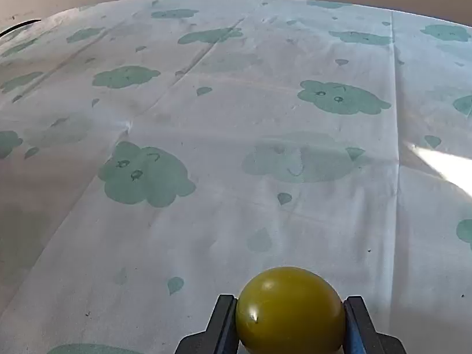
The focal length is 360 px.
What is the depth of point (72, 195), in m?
0.178
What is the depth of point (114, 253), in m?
0.153
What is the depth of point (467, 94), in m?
0.257
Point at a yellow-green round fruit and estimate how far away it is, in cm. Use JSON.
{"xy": [289, 314], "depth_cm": 10.1}
